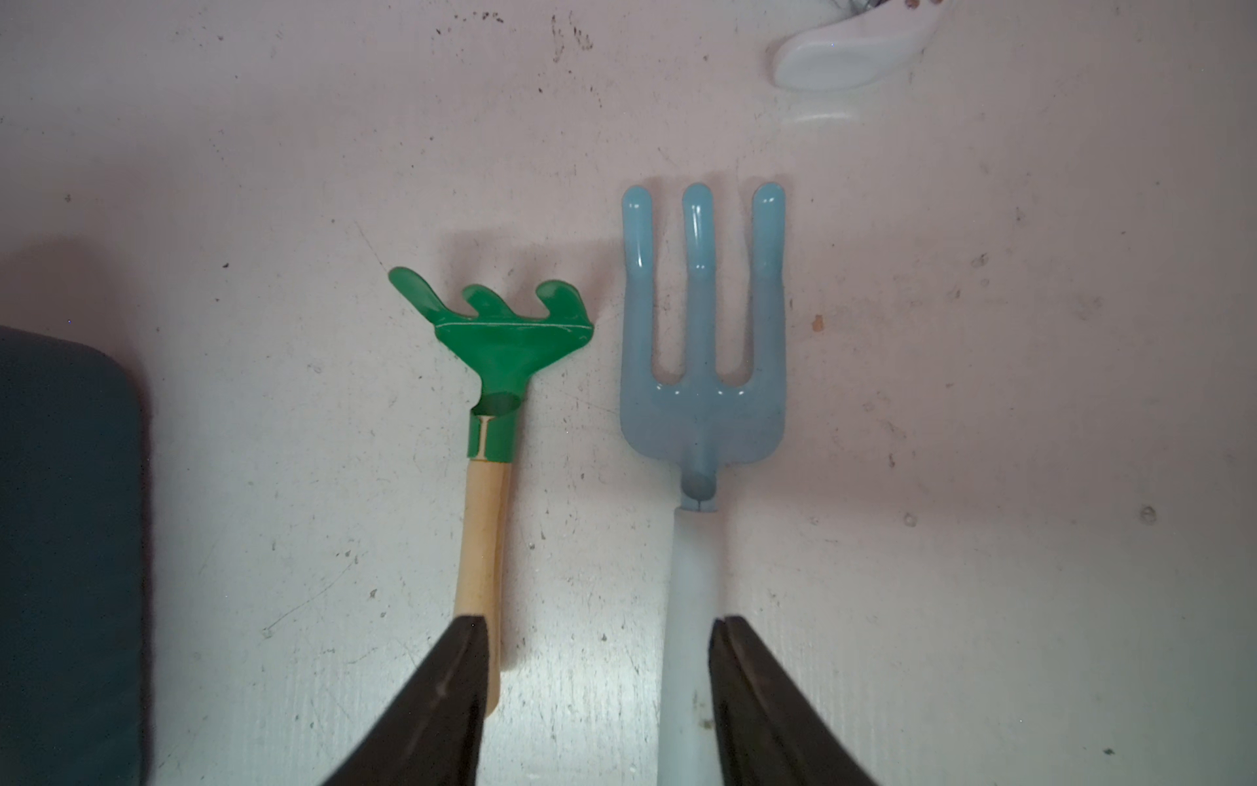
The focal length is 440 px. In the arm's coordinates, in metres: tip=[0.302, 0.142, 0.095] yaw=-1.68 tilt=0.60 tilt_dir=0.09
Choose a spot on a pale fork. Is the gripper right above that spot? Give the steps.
Pale fork: pixel (700, 408)
Spot straight below the gripper: (641, 553)
Error right in the picture: about 0.023 m
Error up in the picture: about 0.054 m
Picture right, in the arm's axes = (cos(yaw), sin(yaw)) = (cos(-1.68), sin(-1.68)) = (-0.109, -0.994)
Picture up, in the arm's axes = (-sin(yaw), cos(yaw)) = (0.994, -0.109)
Move = error right * picture right + error up * picture up = 0.023 * (-0.109, -0.994) + 0.054 * (0.994, -0.109) = (0.051, -0.029) m
Target = tip + move = (0.302, 0.142) + (0.051, -0.029) = (0.353, 0.113) m
Length of the move = sqrt(0.051^2 + (-0.029)^2) = 0.059 m
Lined up (within 0.02 m)? 0.059 >= 0.02, so no
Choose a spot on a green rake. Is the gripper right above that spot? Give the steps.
Green rake: pixel (505, 346)
Spot straight below the gripper: (641, 553)
Error right in the picture: about -0.057 m
Error up in the picture: about 0.078 m
Picture right, in the arm's axes = (cos(yaw), sin(yaw)) = (cos(-1.68), sin(-1.68)) = (-0.109, -0.994)
Picture up, in the arm's axes = (-sin(yaw), cos(yaw)) = (0.994, -0.109)
Move = error right * picture right + error up * picture up = -0.057 * (-0.109, -0.994) + 0.078 * (0.994, -0.109) = (0.084, 0.048) m
Target = tip + move = (0.302, 0.142) + (0.084, 0.048) = (0.386, 0.190) m
Length of the move = sqrt(0.084^2 + 0.048^2) = 0.097 m
Lined up (within 0.02 m)? 0.097 >= 0.02, so no
